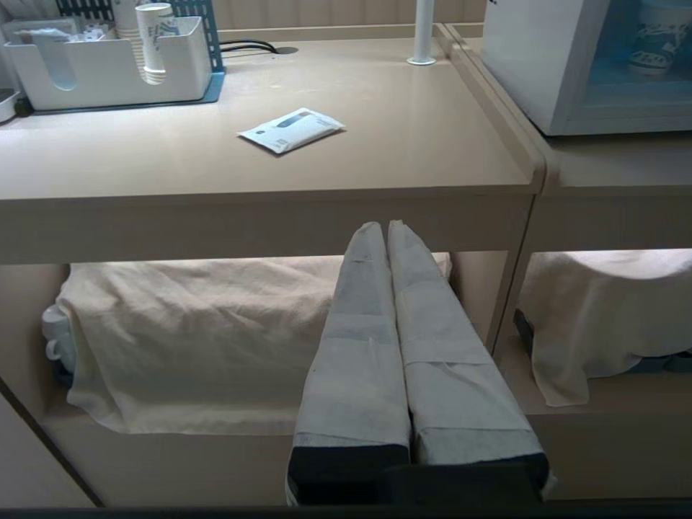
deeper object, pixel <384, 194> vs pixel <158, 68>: Pixel <158, 68>.
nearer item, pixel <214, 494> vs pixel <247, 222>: Pixel <247, 222>.
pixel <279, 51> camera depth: 102 cm.
